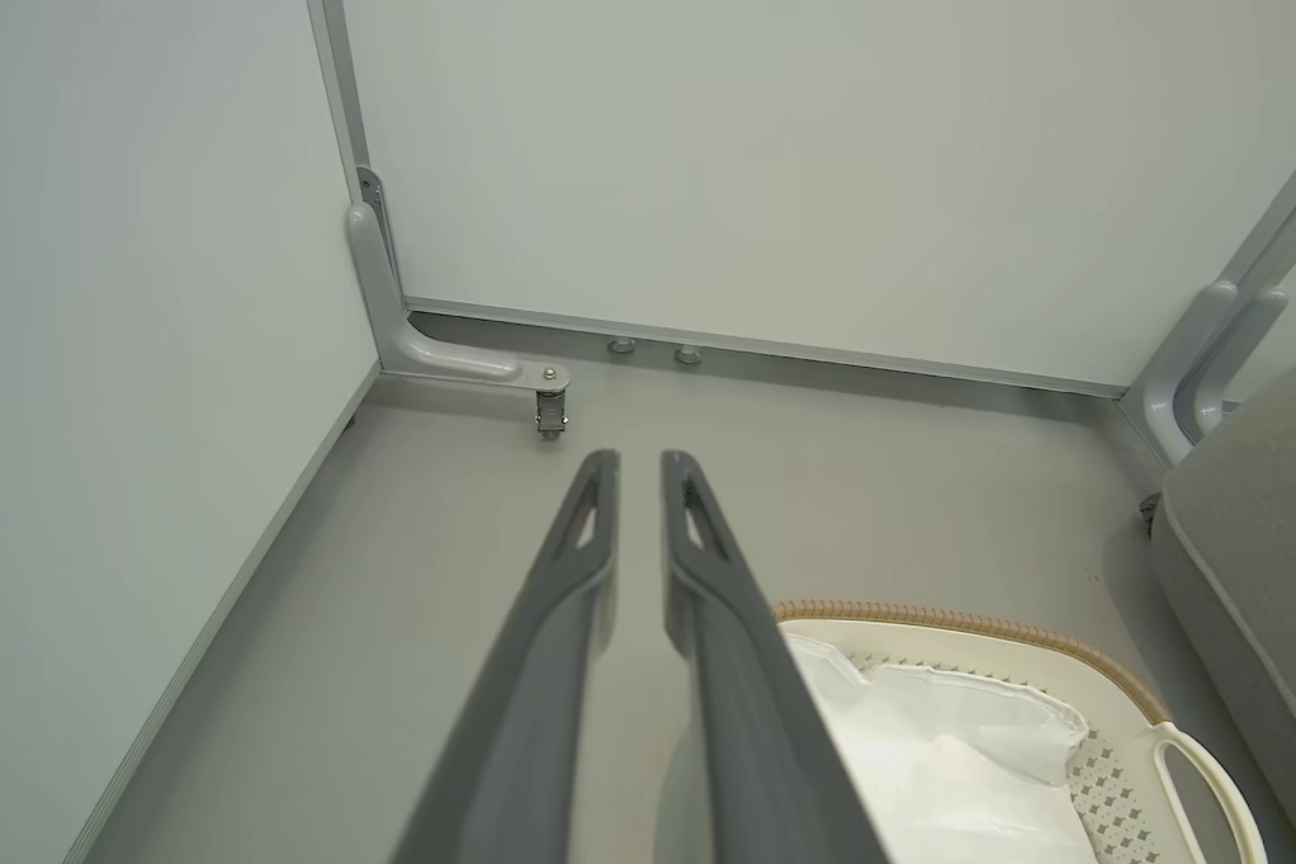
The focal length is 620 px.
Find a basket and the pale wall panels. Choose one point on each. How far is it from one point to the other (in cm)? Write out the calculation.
Basket: pixel (951, 621), depth ≈ 41.2 cm
Pale wall panels: pixel (699, 164), depth ≈ 62.9 cm
Difference across the image ≈ 42.5 cm
Depth difference = 62.9 - 41.2 = 21.7 cm
Distance = √(difference across the image² + depth difference²) = √(42.5² + 21.7²) = 47.7 cm
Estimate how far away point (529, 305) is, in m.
0.761
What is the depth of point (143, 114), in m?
0.325
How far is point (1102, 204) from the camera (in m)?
0.619
